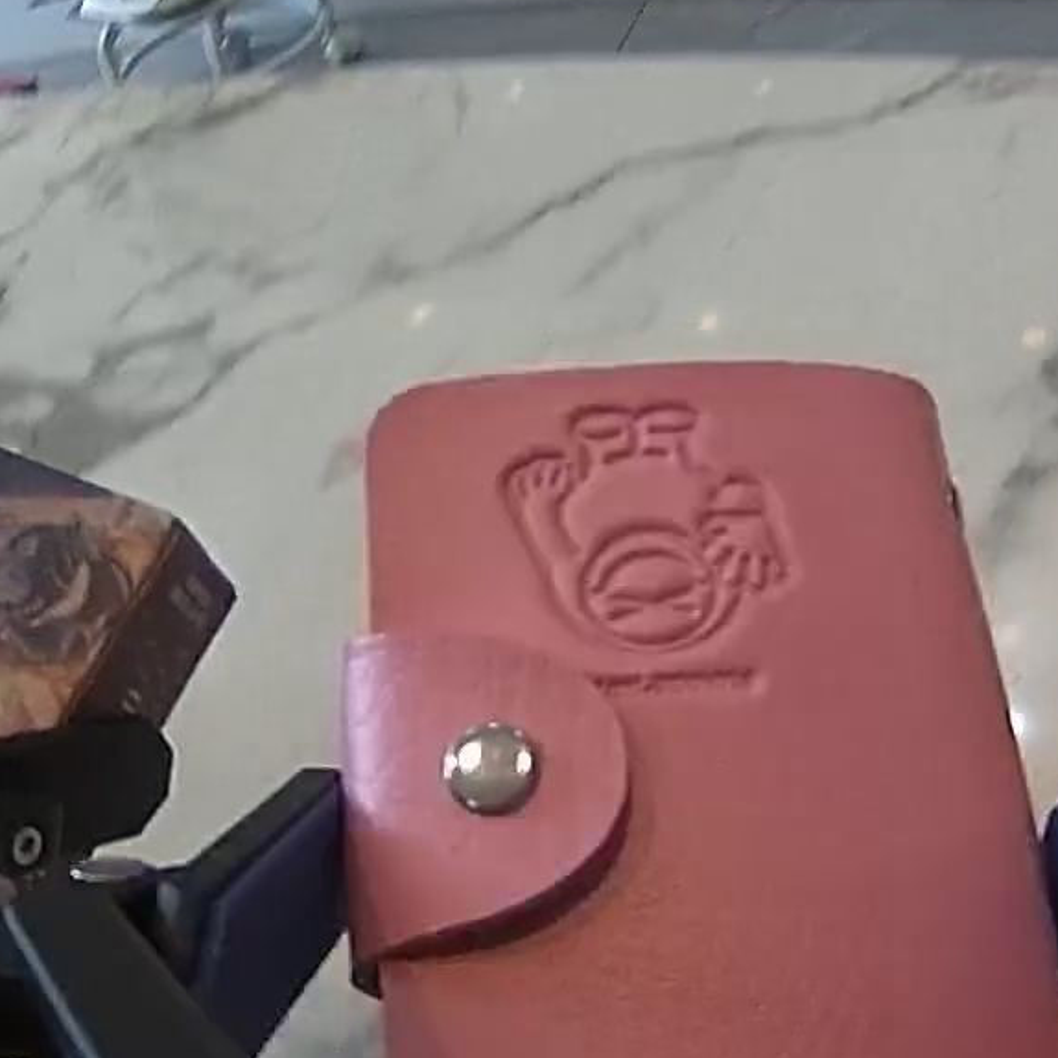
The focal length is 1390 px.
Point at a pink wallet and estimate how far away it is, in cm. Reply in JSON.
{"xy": [686, 799], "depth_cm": 12.6}
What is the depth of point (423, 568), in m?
0.14
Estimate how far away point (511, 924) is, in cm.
11.7
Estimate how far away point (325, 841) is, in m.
0.12
